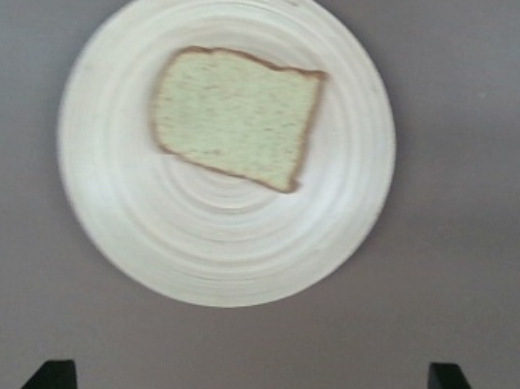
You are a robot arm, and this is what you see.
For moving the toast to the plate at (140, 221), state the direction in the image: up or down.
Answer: down
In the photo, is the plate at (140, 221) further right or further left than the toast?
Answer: left
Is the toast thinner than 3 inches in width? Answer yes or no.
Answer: no
